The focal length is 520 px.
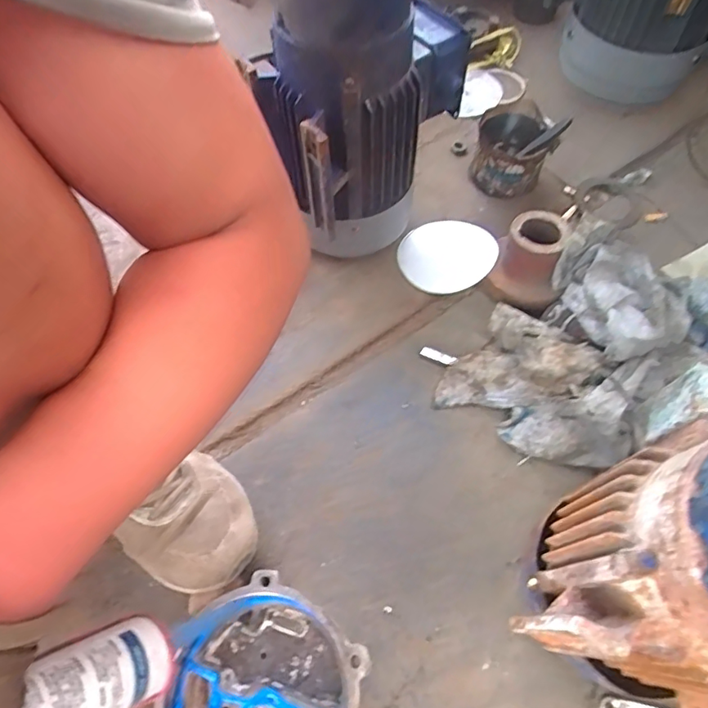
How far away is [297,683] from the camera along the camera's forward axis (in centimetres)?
45.2

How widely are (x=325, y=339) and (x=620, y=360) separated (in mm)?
333

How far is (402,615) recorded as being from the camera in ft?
1.688

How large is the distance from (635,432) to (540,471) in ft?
0.348

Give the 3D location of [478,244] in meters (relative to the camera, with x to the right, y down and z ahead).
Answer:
(0.166, -0.146, 0.690)

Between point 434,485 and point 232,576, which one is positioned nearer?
point 232,576

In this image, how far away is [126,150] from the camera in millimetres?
227

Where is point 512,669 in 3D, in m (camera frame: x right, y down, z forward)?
(0.148, 0.296, 0.487)

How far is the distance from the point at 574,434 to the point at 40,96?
1.867ft

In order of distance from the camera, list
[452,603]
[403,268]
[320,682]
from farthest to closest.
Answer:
[403,268], [452,603], [320,682]

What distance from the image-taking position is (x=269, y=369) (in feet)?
2.073

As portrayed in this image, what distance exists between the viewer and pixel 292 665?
1.507 feet

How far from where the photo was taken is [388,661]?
0.496 meters

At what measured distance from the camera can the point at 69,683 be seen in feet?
0.907

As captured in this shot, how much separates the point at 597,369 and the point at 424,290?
9.28 inches

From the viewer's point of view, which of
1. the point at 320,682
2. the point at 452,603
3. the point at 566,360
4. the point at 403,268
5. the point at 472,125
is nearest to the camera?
the point at 320,682

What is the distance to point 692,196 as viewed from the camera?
74.1cm

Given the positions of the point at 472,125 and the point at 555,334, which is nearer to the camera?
the point at 555,334

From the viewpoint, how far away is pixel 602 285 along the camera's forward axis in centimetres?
56.3

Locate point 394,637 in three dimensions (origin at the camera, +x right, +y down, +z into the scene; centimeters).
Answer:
(3.9, 27.6, 50.5)

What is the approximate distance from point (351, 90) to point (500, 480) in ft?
1.418

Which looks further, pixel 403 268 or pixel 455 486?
pixel 403 268

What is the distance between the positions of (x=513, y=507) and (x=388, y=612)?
17.2 cm
